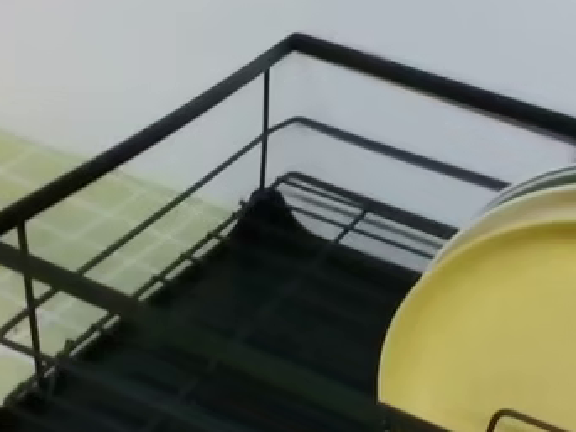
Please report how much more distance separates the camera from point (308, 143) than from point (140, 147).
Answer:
Approximately 19.2 cm
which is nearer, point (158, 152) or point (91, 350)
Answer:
Point (91, 350)
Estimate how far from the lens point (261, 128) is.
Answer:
Approximately 70.7 cm
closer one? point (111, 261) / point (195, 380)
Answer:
Point (195, 380)
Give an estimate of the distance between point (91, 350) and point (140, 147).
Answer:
Approximately 11.2 cm
